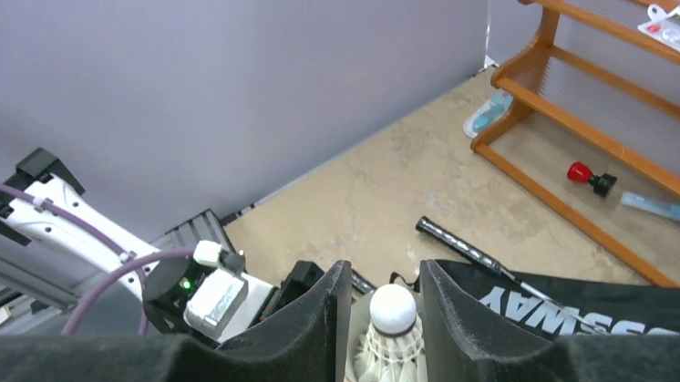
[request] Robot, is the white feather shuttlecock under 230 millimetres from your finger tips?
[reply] yes
